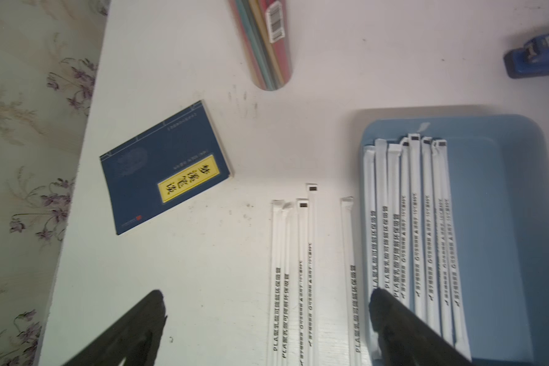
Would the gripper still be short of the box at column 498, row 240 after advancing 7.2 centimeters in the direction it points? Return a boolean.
true
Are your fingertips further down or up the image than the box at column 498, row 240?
down
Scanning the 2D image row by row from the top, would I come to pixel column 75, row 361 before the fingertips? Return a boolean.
false
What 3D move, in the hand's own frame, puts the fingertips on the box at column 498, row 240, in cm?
right by 26.2 centimeters / down by 7.6 centimeters / forward by 12.3 centimeters
